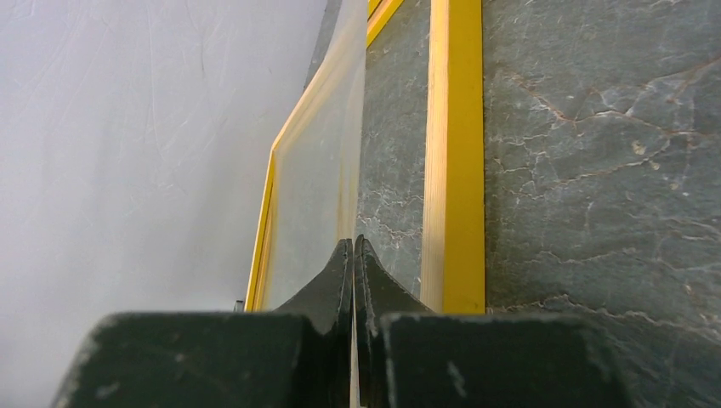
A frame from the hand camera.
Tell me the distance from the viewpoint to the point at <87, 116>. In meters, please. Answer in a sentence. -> From where the picture was taken, the point at <87, 116> is about 0.531 meters away.
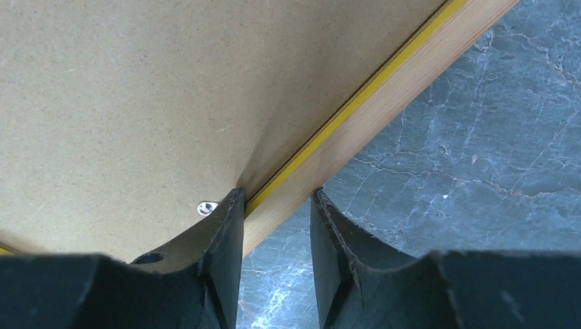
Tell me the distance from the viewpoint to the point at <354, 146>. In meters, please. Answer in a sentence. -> From where the picture was taken, the point at <354, 146> is about 0.139 meters away.
